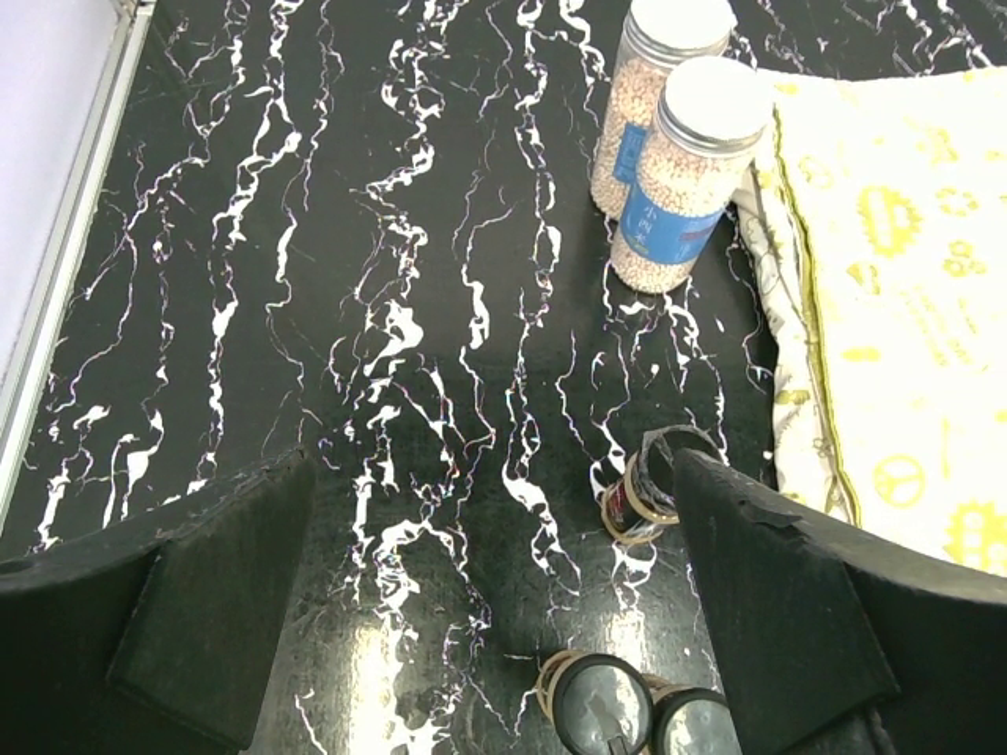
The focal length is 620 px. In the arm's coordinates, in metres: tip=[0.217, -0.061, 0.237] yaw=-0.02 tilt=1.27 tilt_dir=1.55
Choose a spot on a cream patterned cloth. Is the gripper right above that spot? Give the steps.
Cream patterned cloth: pixel (872, 200)
Spot straight below the gripper: (497, 569)
Error right in the picture ≈ 0.267 m
Error up in the picture ≈ 0.254 m
Picture right, in the arm's axes = (cos(yaw), sin(yaw)) = (cos(-0.02), sin(-0.02)) = (1.000, -0.020)
Picture up, in the arm's axes = (-sin(yaw), cos(yaw)) = (0.020, 1.000)
Move = error right * picture right + error up * picture up = 0.267 * (1.000, -0.020) + 0.254 * (0.020, 1.000) = (0.272, 0.249) m
Target = tip + move = (0.217, -0.061) + (0.272, 0.249) = (0.489, 0.188) m
Length of the move = sqrt(0.272^2 + 0.249^2) = 0.369 m
Lined up (within 0.02 m)? 0.369 >= 0.02, so no
